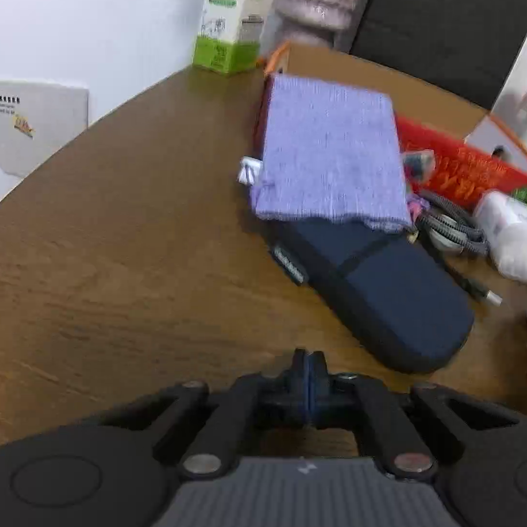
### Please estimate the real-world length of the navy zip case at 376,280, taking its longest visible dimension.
102 mm

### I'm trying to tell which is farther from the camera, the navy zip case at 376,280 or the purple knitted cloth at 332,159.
the purple knitted cloth

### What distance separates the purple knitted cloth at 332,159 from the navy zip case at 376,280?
86 mm

